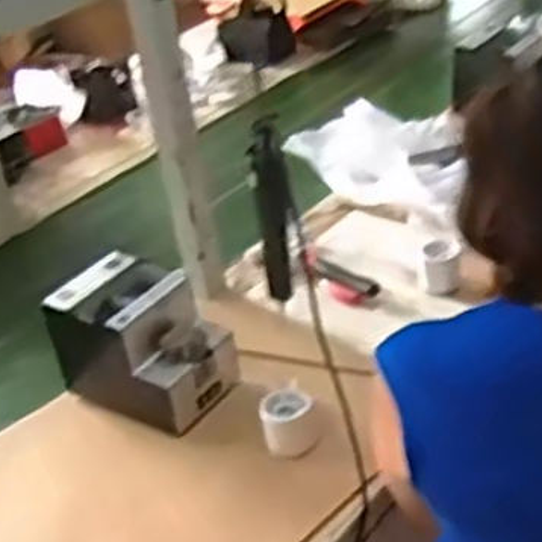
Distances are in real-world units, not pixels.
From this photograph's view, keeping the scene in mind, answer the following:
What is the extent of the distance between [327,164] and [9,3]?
0.75m

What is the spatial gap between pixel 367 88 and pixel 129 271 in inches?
52.45

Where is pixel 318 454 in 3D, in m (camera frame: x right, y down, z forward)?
(0.054, 0.208, 1.093)

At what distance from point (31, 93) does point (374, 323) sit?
1.04m

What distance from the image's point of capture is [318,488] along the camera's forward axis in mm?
1055

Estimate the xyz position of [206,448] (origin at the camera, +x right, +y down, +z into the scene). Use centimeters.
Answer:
(-7.5, 20.9, 114.4)

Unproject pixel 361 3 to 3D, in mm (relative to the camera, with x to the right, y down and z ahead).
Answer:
(222, -653, 2407)

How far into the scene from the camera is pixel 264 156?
1083 mm

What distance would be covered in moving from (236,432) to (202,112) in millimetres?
1095

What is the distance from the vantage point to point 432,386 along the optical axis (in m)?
0.86

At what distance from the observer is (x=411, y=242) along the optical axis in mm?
1522

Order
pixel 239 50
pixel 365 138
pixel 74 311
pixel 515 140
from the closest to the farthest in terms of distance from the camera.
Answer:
pixel 515 140, pixel 74 311, pixel 365 138, pixel 239 50

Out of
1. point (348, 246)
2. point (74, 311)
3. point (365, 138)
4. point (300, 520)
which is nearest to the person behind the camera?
point (300, 520)

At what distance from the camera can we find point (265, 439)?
1.12m

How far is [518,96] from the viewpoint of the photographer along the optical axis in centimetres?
83.6

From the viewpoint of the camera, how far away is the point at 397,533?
48.06 inches

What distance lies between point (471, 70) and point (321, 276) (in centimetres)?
61.1

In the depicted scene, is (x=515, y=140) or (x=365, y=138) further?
(x=365, y=138)

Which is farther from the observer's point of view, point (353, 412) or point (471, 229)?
point (353, 412)

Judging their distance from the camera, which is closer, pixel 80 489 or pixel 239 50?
pixel 80 489

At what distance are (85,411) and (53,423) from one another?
0.132 ft

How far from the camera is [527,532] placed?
2.979ft

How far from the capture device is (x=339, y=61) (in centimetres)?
236.8
